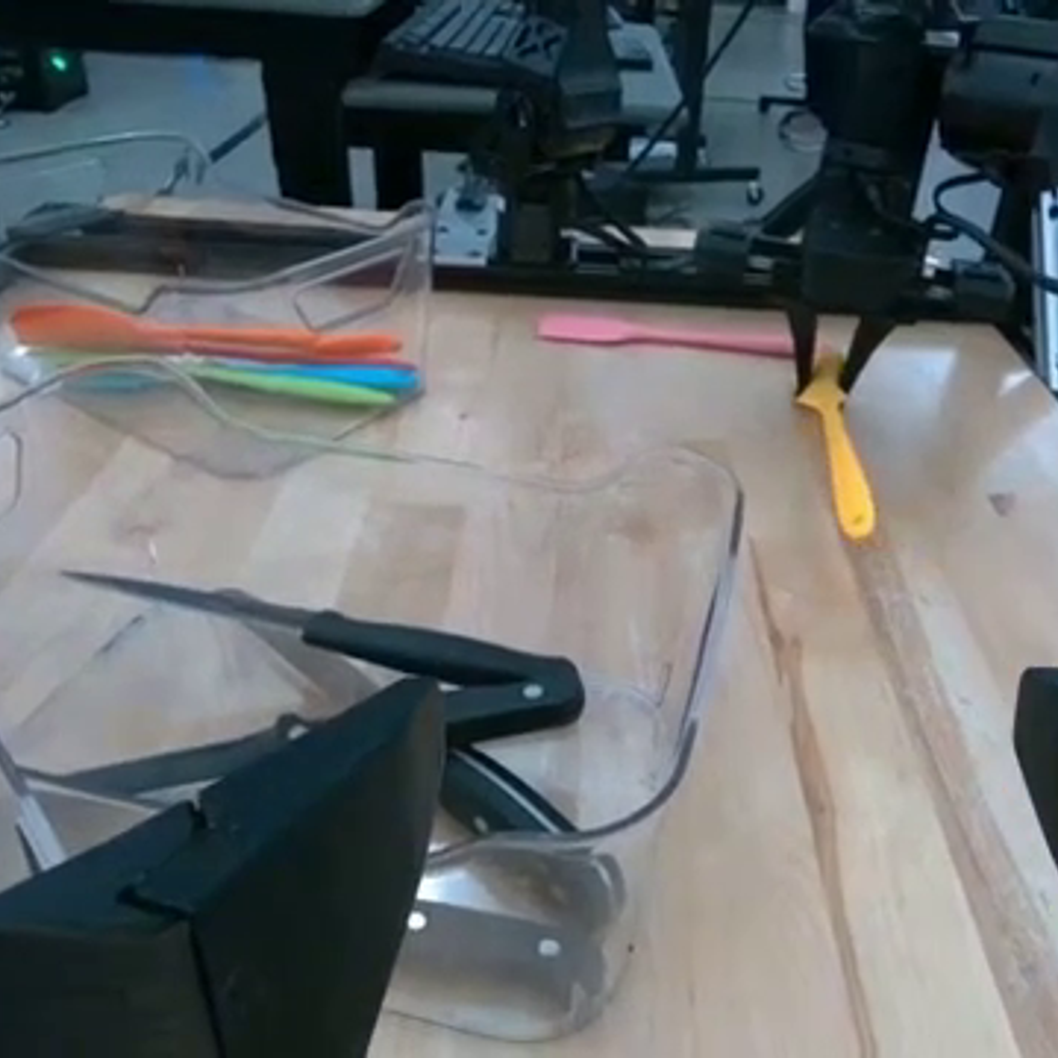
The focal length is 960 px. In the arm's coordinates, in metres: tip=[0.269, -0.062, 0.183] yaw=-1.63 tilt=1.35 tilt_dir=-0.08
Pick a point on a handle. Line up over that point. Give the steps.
Handle: pixel (844, 459)
Going straight down, the gripper lands: below the picture
Gap right in the picture ≈ 0.119 m
Gap up in the picture ≈ 0.375 m
Picture right, in the arm's axes = (cos(yaw), sin(yaw)) = (cos(-1.63), sin(-1.63)) = (-0.059, -0.998)
Picture up, in the arm's axes = (-sin(yaw), cos(yaw)) = (0.998, -0.059)
Move = gap right × picture right + gap up × picture up = 0.119 × (-0.059, -0.998) + 0.375 × (0.998, -0.059) = (0.367, -0.141) m
Goal = tip + move = (0.269, -0.062) + (0.367, -0.141) = (0.636, -0.203) m
Length of the move = √(0.367² + (-0.141)²) = 0.393 m
Lined up to begin with (within 0.02 m)? 0.393 ≥ 0.02, so no
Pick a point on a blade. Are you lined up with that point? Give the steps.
Blade: pixel (224, 603)
Going straight down, the gripper lands: below the picture
Gap right in the picture ≈ -0.162 m
Gap up in the picture ≈ 0.233 m
Picture right, in the arm's axes = (cos(yaw), sin(yaw)) = (cos(-1.63), sin(-1.63)) = (-0.059, -0.998)
Picture up, in the arm's axes = (-sin(yaw), cos(yaw)) = (0.998, -0.059)
Move = gap right × picture right + gap up × picture up = -0.162 × (-0.059, -0.998) + 0.233 × (0.998, -0.059) = (0.242, 0.148) m
Goal = tip + move = (0.269, -0.062) + (0.242, 0.148) = (0.511, 0.086) m
Length of the move = √(0.242² + 0.148²) = 0.284 m
Lined up (within 0.02 m)? 0.284 ≥ 0.02, so no
